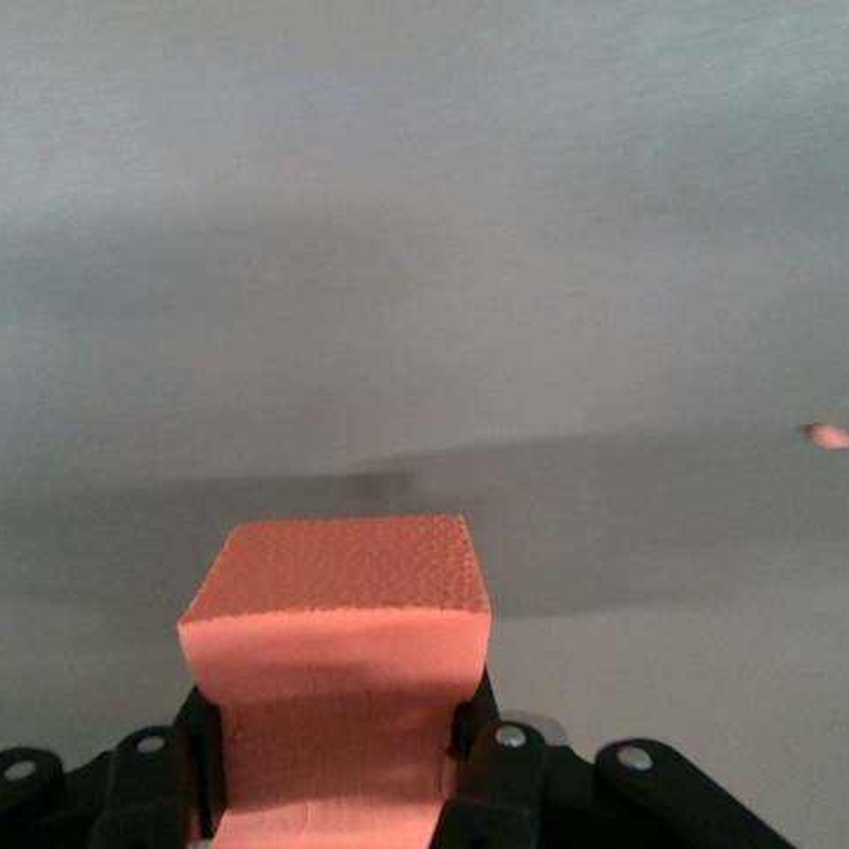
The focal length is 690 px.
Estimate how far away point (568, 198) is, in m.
0.20
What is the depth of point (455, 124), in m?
0.19
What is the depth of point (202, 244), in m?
0.21
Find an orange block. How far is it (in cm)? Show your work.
Location: (336, 632)
Endpoints: (198, 682), (478, 682)
Size in the image = 478 - 198 = 280 px
Physical size ≈ 5.1 cm
Depth = focal length × physical size / size in the image = 690 × 5.1 / 280 = 12.6 cm
